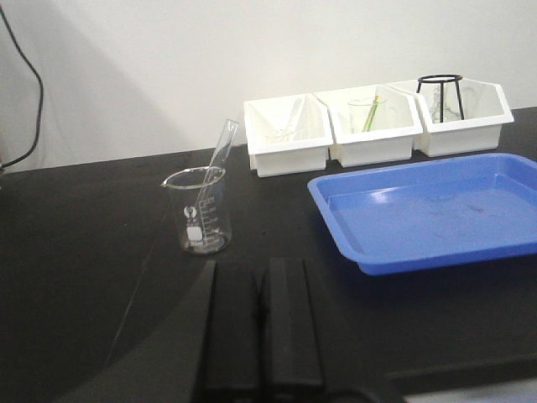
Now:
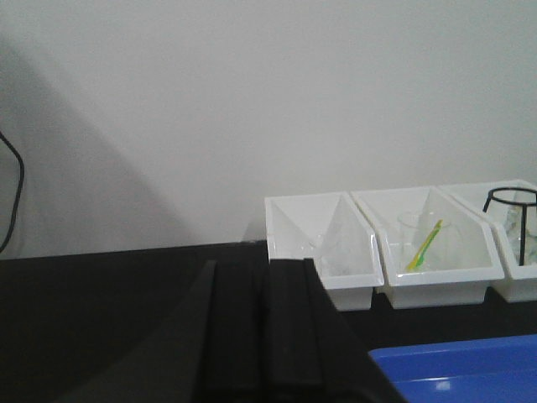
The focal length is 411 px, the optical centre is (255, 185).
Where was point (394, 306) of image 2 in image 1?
[343, 165]
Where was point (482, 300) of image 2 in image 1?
[409, 156]
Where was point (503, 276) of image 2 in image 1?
[421, 131]
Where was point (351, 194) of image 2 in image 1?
[314, 94]
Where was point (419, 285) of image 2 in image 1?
[360, 143]
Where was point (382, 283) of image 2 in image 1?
[331, 142]
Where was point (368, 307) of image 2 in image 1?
[324, 167]
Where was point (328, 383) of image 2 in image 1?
on the gripper
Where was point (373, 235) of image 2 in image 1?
[325, 109]
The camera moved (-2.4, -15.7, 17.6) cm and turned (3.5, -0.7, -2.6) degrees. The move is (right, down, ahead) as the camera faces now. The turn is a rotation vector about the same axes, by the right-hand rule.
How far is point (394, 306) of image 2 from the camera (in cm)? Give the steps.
In image 1: (343, 165)
Lens distortion: small
Corrected for the turn = (343, 165) rotated by (-3.5, 0.7, 2.6) degrees = (348, 194)
Shift in y = 194 − 306 = -112 px
Pixels from centre = 194 − 185 = 9 px
Depth = (focal length × move down − pixels from centre × move ahead) / shift = (411 × (-15.7) − 9 × 17.6) / (-112) = (-6452.7 − 158.4) / (-112) = -6611.1 / (-112) = 59.0 cm
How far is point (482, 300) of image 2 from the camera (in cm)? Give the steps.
In image 1: (409, 156)
Lens distortion: small
Corrected for the turn = (409, 156) rotated by (-3.5, 0.7, 2.6) degrees = (415, 188)
Shift in y = 188 − 300 = -112 px
Pixels from centre = 188 − 185 = 3 px
Depth = (focal length × move down − pixels from centre × move ahead) / shift = (411 × (-15.7) − 3 × 17.6) / (-112) = (-6452.7 − 52.8) / (-112) = -6505.5 / (-112) = 58.1 cm
